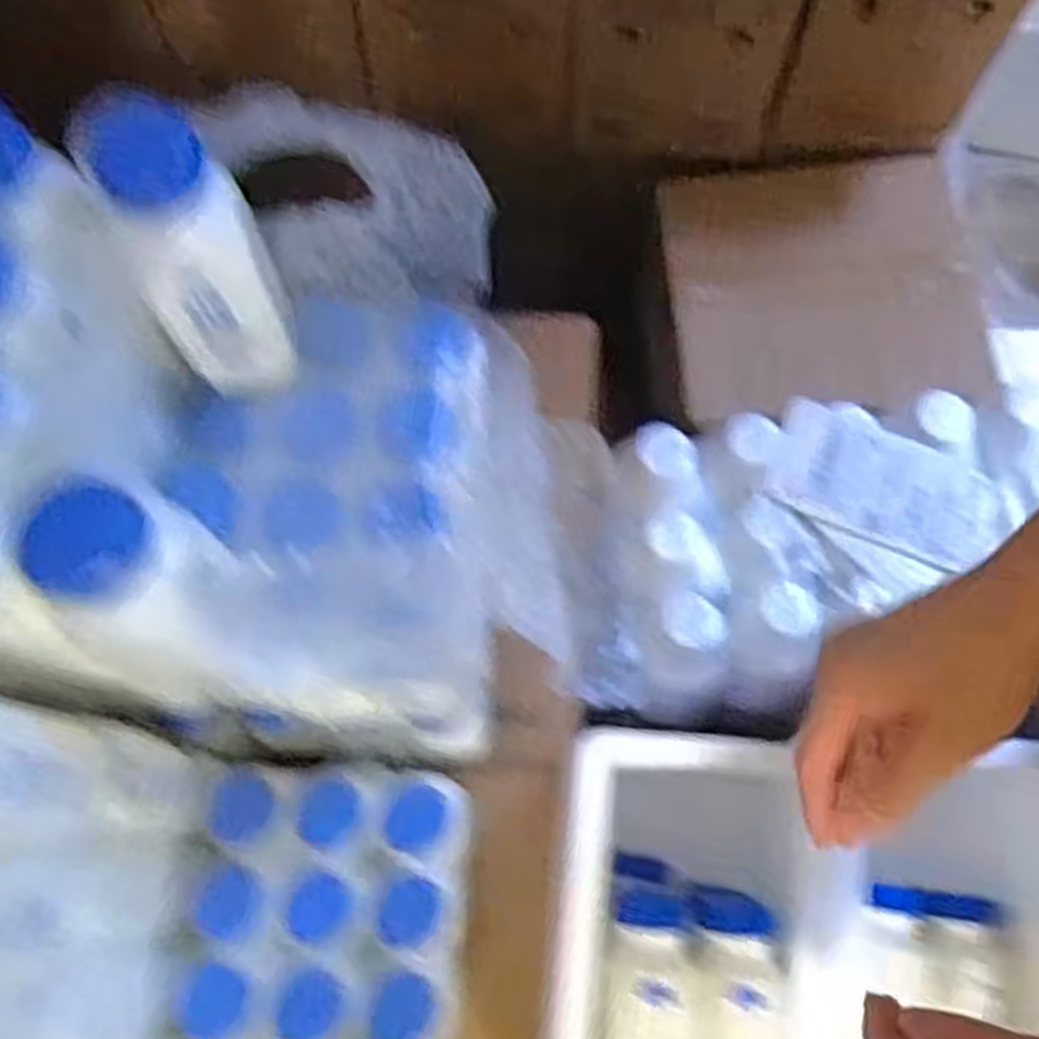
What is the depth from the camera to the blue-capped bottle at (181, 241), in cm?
43.1
